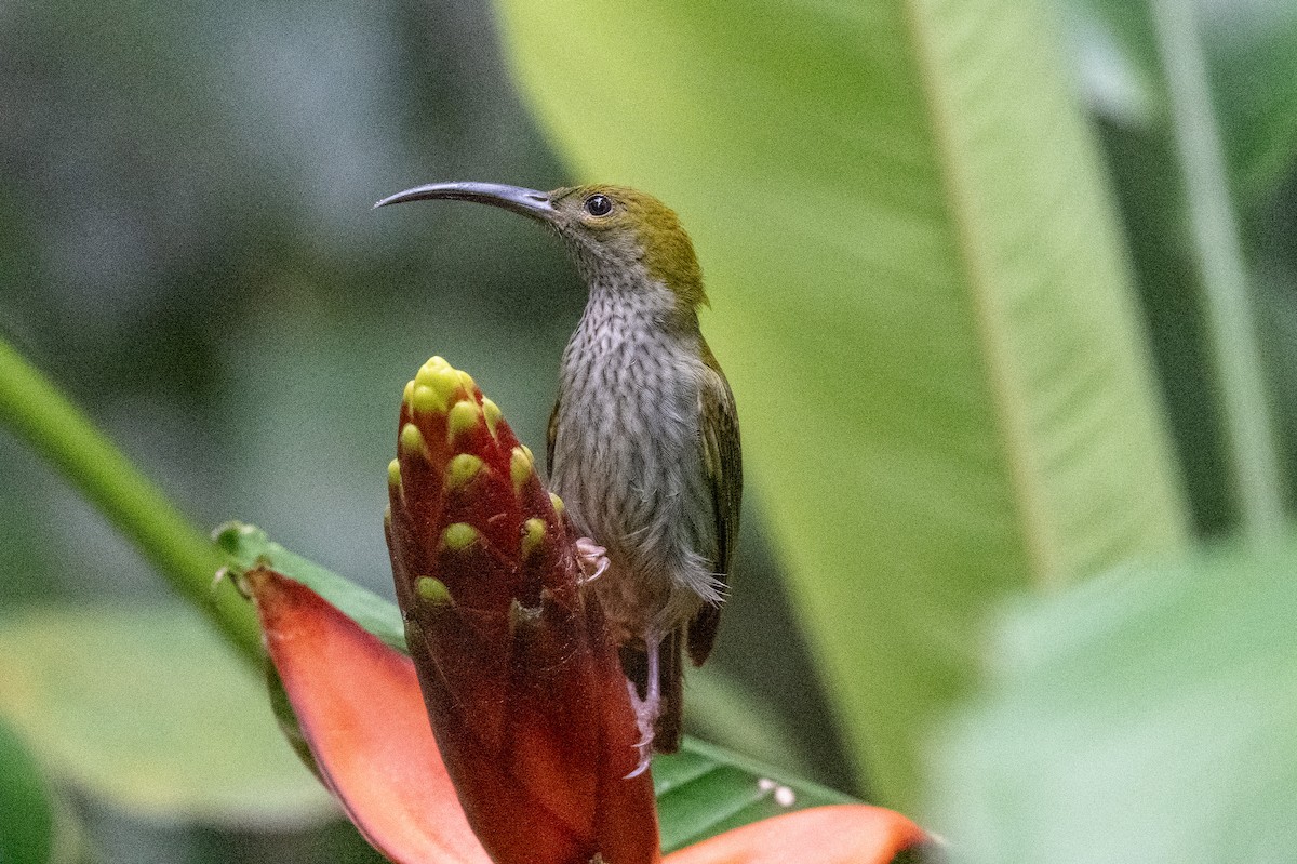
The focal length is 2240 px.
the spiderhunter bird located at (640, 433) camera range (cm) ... 44.9
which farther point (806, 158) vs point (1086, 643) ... point (806, 158)
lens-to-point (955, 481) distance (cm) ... 55.2
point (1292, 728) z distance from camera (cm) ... 26.5
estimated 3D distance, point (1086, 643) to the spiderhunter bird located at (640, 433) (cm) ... 18.8
